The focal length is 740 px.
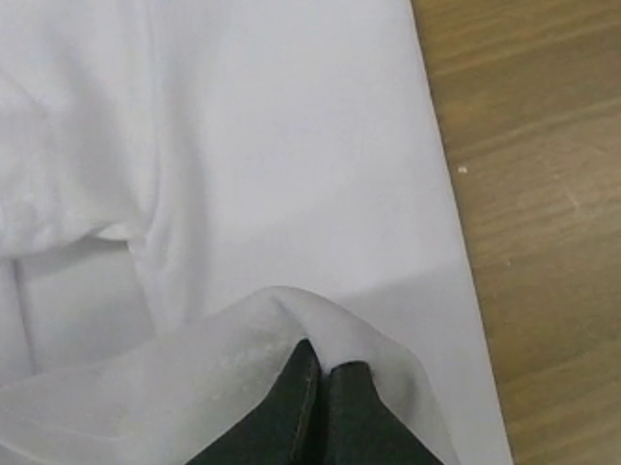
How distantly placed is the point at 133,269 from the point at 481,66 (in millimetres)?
137

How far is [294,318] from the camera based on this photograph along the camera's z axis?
0.507ft

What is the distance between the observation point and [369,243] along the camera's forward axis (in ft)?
0.802

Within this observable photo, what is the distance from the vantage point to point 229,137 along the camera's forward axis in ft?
0.836

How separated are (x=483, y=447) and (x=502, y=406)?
0.049ft

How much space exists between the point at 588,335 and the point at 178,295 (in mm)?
137

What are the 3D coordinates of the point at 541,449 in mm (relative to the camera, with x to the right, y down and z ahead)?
(75, 70, 231)

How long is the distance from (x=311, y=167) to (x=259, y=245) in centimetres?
3.2

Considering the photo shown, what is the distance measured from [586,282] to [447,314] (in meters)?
0.046

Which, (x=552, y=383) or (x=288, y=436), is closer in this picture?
(x=288, y=436)

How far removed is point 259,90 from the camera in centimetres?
25.4

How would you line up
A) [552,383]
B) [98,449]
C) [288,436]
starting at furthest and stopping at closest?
[552,383]
[98,449]
[288,436]

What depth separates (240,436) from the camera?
0.095 metres

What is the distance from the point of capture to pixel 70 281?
0.857ft

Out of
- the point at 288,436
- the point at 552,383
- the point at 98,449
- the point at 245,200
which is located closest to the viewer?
the point at 288,436

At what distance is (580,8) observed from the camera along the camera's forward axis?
0.238 metres

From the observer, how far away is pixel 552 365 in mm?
232

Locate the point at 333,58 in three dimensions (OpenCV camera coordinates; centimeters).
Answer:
(0.8, -5.8, 25.0)

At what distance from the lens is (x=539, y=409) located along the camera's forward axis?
232 mm

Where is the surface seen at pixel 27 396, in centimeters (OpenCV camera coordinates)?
(-7.0, 4.1, 18.4)

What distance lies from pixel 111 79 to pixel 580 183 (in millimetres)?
164

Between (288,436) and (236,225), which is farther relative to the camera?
(236,225)

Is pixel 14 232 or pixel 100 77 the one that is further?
pixel 100 77
